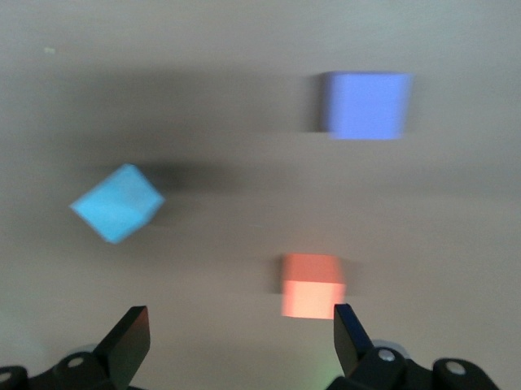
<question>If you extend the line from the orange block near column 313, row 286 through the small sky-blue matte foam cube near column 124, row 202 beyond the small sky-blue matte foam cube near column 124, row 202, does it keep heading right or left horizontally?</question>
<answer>left</answer>
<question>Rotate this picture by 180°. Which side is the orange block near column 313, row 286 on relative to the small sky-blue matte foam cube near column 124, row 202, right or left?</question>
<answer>left</answer>
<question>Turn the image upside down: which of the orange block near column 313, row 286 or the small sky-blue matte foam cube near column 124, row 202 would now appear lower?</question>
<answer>the small sky-blue matte foam cube</answer>
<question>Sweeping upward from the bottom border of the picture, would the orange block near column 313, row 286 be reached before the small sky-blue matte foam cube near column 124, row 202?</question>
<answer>yes</answer>
